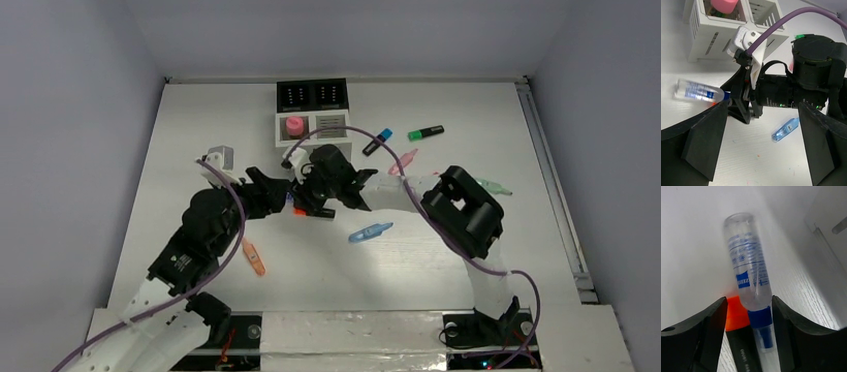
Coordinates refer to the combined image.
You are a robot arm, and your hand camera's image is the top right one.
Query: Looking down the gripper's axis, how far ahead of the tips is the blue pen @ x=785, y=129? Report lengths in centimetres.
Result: 9.6 cm
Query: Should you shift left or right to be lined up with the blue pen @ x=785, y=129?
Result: right
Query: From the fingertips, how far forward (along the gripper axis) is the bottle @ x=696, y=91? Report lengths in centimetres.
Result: 11.8 cm
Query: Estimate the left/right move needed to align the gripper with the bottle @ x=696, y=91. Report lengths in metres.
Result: left by 0.138 m
